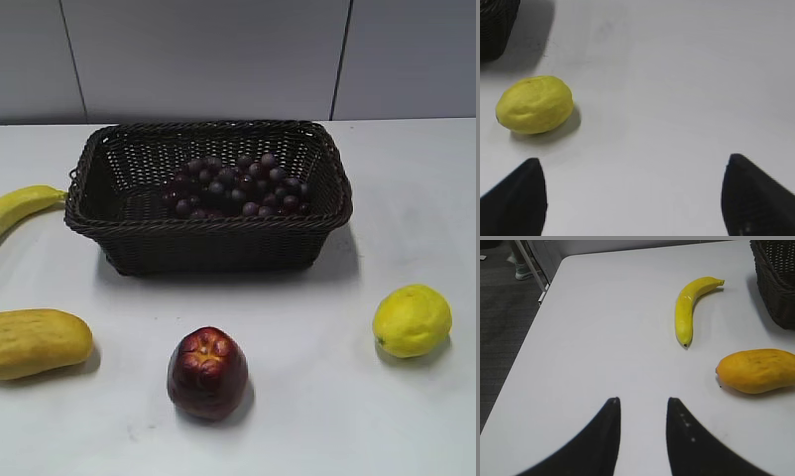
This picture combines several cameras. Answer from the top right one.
(1) Sideways distance, fingertips to the lemon at 535,103?
Solution: Left by 0.101 meters.
(2) What's the forward offset of the lemon at 535,103 from the fingertips along the tool axis?
Solution: About 0.234 meters.
